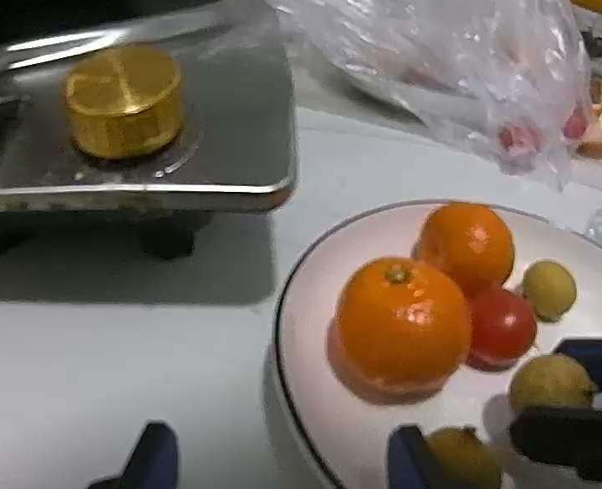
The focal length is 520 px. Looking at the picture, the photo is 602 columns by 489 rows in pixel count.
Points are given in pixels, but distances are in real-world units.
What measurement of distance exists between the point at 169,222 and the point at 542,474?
0.169 m

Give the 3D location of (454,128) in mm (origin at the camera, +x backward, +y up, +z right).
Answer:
(-362, 87, 112)

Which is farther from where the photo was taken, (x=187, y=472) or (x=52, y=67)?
(x=52, y=67)

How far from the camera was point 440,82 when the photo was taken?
35.5cm

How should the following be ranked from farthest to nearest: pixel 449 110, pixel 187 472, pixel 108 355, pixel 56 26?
pixel 449 110
pixel 56 26
pixel 108 355
pixel 187 472

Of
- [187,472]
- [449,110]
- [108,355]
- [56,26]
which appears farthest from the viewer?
[449,110]

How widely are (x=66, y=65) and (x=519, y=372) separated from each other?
217 millimetres

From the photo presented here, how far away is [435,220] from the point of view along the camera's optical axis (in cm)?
19.7

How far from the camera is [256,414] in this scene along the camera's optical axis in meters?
0.162

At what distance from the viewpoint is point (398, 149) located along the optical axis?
349 millimetres

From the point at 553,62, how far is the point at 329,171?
0.193m

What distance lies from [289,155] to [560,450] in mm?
122

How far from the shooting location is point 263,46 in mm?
244

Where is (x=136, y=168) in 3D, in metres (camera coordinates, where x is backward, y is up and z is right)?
(-0.157, 0.025, -0.052)

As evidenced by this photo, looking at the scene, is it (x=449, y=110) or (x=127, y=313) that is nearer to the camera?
(x=127, y=313)

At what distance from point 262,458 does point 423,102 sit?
29.2 centimetres

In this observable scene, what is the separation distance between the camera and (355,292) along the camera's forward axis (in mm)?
154

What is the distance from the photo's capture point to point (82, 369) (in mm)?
169

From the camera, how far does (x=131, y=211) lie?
158 mm

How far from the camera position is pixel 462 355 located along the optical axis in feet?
0.512

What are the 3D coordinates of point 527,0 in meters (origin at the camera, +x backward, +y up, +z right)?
(-0.335, 0.190, 0.172)

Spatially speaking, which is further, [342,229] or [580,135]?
[580,135]

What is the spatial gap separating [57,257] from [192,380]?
0.324 ft
